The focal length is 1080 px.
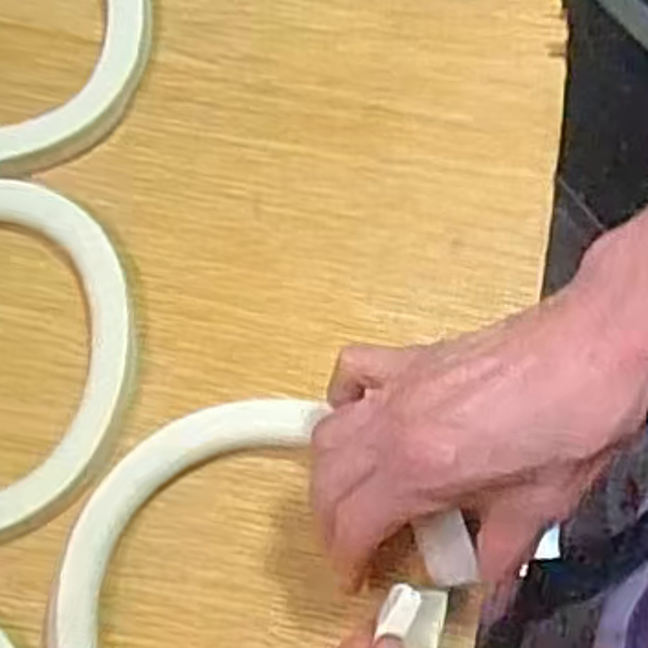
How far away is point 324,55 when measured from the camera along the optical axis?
22.19 inches

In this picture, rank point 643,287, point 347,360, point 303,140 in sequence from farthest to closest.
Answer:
point 303,140 → point 347,360 → point 643,287

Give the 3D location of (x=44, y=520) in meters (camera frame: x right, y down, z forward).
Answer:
(-0.120, 0.085, 0.461)

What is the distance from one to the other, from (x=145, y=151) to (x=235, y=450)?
168 millimetres

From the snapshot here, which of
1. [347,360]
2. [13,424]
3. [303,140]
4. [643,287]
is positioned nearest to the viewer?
[643,287]

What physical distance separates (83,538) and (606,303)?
22.4 centimetres

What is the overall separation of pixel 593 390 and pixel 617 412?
0.035ft

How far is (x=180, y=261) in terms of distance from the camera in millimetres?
513

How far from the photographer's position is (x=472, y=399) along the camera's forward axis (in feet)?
1.215

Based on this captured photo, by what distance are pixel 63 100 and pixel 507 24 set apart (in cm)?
23.3

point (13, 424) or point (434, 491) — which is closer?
point (434, 491)

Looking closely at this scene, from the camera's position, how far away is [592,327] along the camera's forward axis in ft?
1.210

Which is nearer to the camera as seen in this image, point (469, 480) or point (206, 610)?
point (469, 480)

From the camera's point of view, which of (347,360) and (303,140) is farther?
(303,140)

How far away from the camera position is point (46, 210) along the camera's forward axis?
51.8cm

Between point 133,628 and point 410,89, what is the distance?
29.4 cm

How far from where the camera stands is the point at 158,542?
0.457 m

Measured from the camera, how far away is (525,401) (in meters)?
0.364

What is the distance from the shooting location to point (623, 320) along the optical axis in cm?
36.5

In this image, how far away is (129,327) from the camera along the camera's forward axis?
19.68 inches

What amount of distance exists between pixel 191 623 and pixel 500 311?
0.195 metres

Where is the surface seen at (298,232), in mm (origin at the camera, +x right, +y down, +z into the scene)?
(-12, -44, 516)

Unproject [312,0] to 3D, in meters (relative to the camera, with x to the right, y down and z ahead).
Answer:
(-0.006, -0.171, 0.577)
